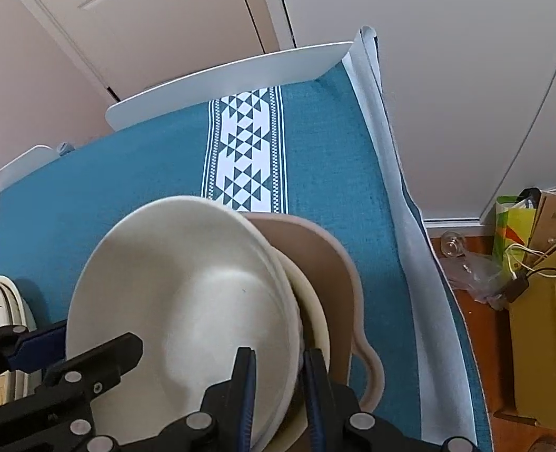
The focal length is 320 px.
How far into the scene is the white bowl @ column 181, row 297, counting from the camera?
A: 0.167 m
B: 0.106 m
A
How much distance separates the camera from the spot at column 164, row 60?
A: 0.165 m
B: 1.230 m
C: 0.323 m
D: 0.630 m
B
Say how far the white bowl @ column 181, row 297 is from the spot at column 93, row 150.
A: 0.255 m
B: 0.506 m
A
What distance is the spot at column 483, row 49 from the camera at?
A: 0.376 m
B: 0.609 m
A
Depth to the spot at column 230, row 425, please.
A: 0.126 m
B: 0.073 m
B
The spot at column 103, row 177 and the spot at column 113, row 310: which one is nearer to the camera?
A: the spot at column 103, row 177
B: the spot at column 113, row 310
B
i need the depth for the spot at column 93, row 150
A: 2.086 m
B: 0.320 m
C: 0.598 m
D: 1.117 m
B
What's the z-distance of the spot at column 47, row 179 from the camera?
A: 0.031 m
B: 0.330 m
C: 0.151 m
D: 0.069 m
B
